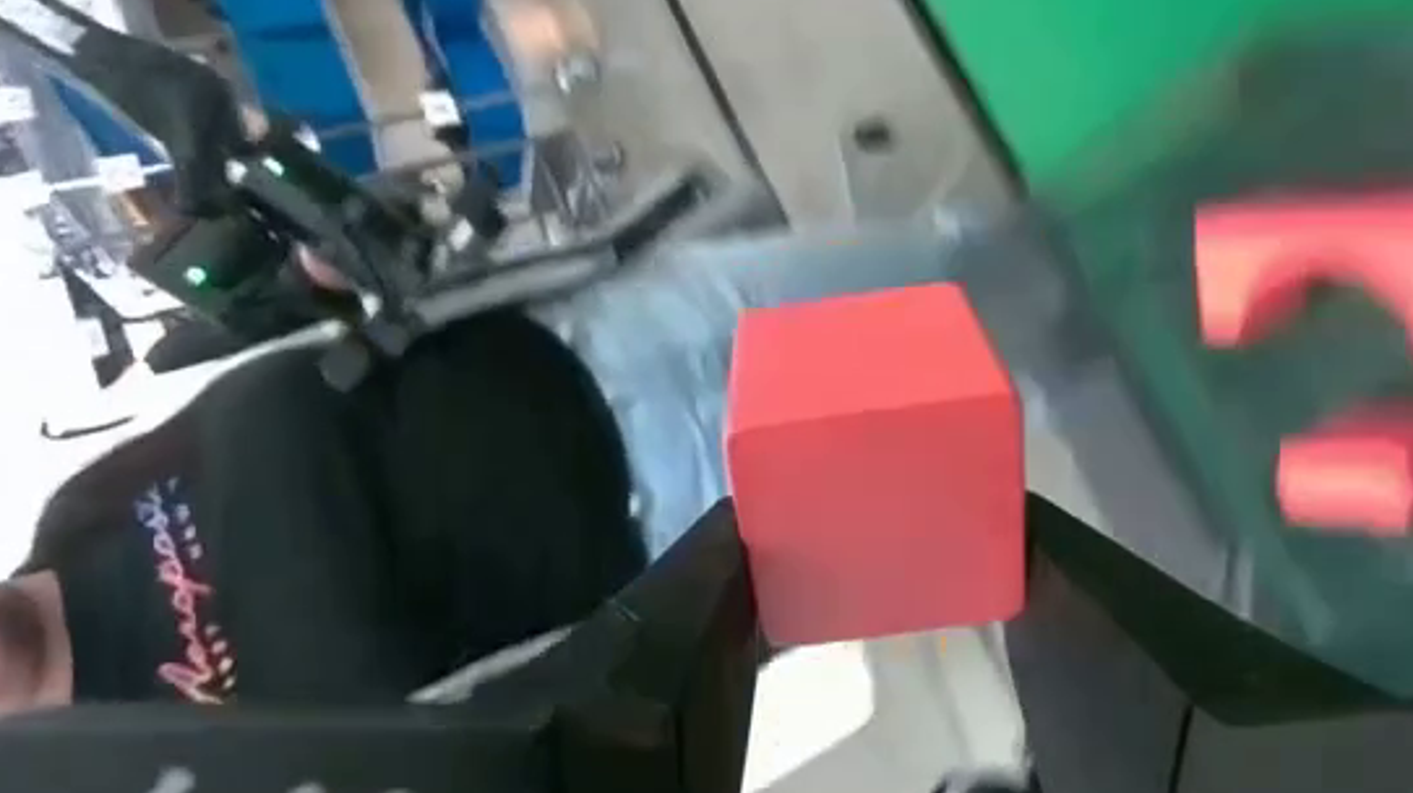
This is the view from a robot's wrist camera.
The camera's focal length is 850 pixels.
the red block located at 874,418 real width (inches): 1.2
